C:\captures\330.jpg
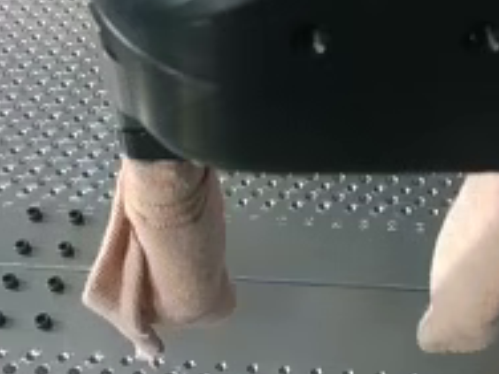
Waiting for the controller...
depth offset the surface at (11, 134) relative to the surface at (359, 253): 3.7 in
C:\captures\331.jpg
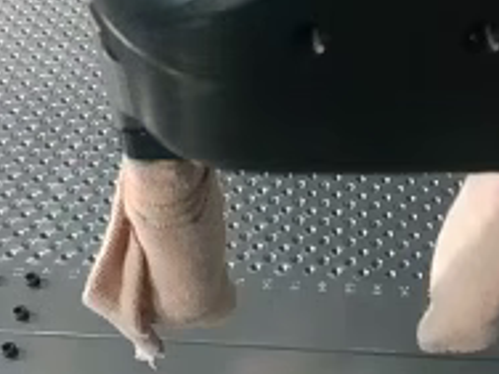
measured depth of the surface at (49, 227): 24.7 in
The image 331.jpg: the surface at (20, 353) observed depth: 21.3 in
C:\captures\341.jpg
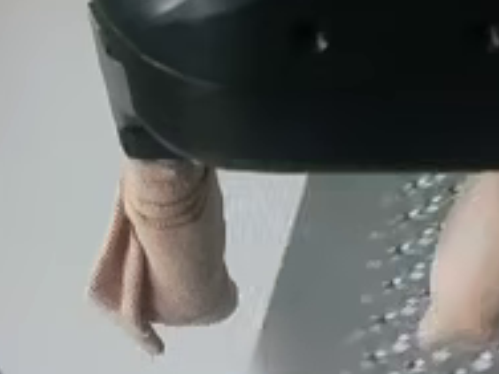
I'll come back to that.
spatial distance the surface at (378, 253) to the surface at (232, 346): 3.6 in
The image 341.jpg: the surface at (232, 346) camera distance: 16.5 in
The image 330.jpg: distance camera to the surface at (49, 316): 20.9 in
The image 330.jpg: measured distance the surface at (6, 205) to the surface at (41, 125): 3.4 in
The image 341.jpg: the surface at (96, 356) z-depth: 17.3 in
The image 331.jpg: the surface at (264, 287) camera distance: 23.0 in
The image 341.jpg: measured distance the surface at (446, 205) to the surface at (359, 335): 3.4 in
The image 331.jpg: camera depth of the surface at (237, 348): 21.4 in
